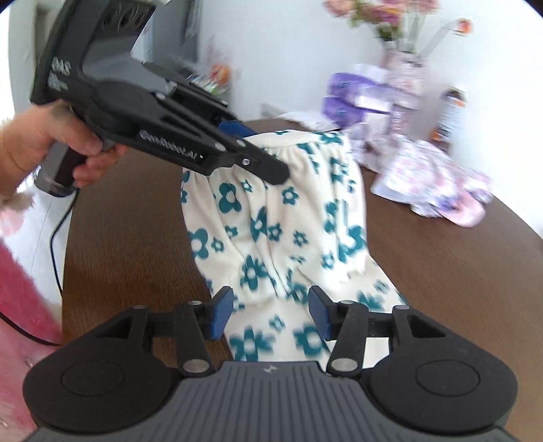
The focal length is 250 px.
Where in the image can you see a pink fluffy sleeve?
[20,299]

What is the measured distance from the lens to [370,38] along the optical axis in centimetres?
60.6

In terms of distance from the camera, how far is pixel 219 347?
0.17 metres

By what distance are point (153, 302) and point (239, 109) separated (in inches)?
67.82

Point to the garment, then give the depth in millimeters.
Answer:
(271, 231), 193 millimeters

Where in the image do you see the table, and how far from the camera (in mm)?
(135,238), 256 mm

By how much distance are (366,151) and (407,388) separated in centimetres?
45.2

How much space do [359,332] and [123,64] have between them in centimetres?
20.7

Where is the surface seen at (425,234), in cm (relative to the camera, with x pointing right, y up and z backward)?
(20.8, -0.6, -29.7)

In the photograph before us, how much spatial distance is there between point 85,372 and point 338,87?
25.46 inches

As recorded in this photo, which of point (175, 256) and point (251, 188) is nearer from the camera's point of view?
point (251, 188)

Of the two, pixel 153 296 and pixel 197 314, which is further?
pixel 153 296

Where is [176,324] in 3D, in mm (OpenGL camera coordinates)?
(-32, -32, -78)

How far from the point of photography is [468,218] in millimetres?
316

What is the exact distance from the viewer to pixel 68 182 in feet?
0.54

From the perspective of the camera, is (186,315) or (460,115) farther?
(460,115)

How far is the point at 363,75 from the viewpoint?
1.632 ft

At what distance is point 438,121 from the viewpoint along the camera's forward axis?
48.5cm

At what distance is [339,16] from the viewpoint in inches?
17.74

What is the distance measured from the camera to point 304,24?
82.4 centimetres
